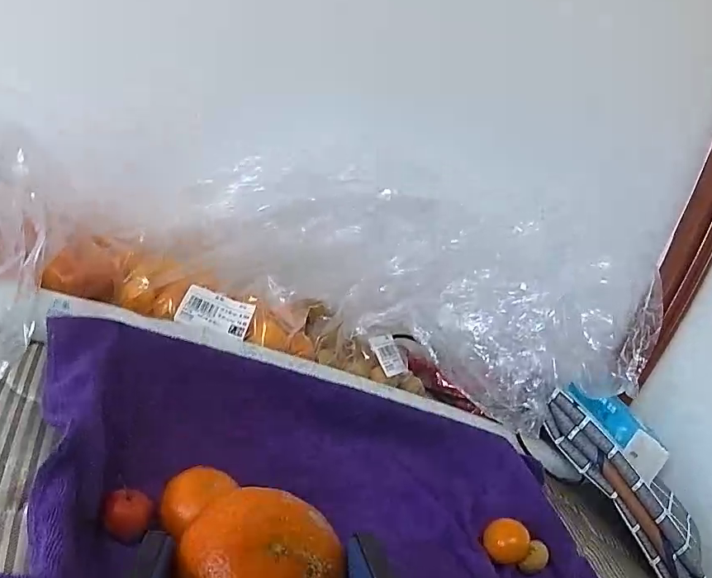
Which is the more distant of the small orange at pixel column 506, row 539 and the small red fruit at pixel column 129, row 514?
The small orange is the more distant one.

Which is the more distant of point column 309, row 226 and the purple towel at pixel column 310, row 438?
Point column 309, row 226 is the more distant one.

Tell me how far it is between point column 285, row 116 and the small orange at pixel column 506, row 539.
Straight line: 38.6 centimeters.

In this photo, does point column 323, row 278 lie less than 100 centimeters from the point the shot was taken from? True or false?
True

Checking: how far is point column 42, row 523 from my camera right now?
14.0 centimeters.

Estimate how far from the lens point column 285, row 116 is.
The depth is 44.5 centimeters.

